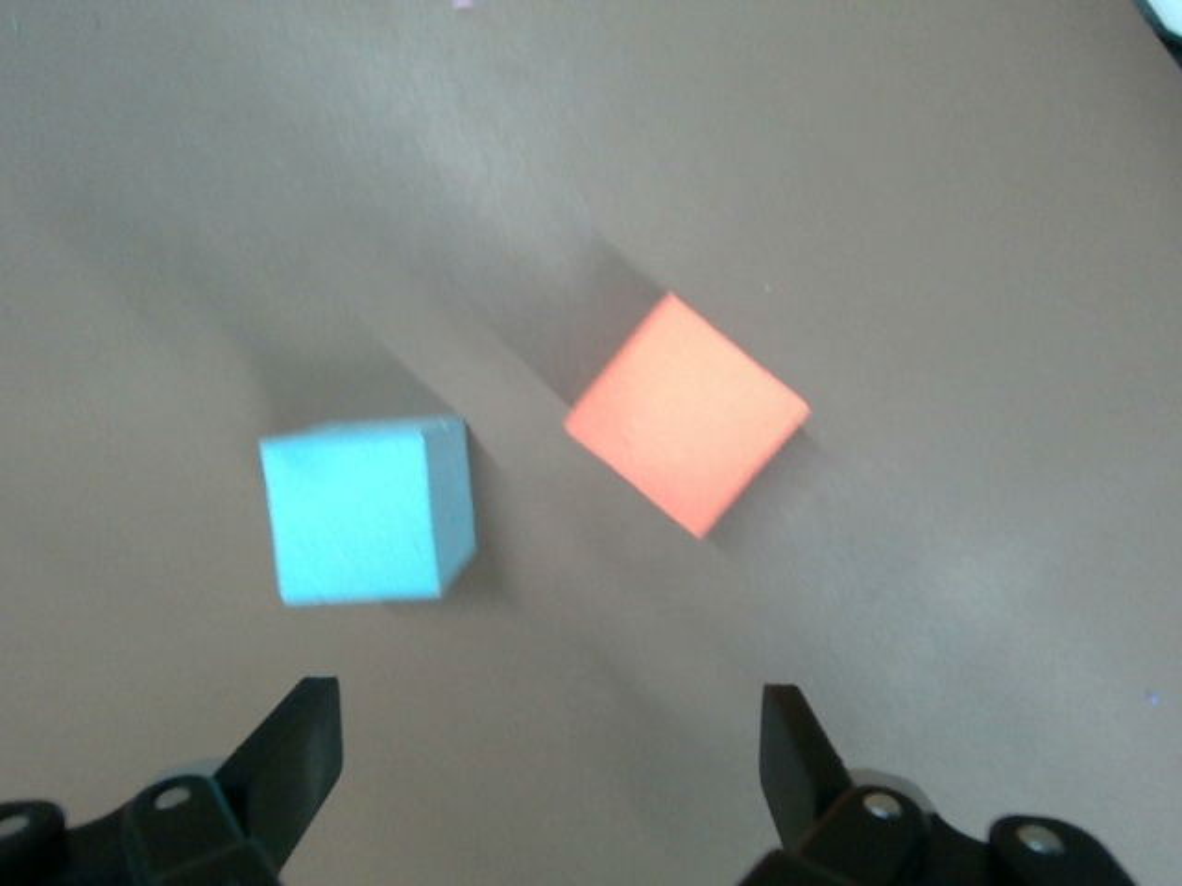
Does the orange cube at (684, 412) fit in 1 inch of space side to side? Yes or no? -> no
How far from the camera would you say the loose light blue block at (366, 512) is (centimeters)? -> approx. 25.3 centimeters
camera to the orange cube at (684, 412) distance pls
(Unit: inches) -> approx. 9.7 inches
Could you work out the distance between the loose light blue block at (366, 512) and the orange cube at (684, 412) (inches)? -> approx. 4.6 inches
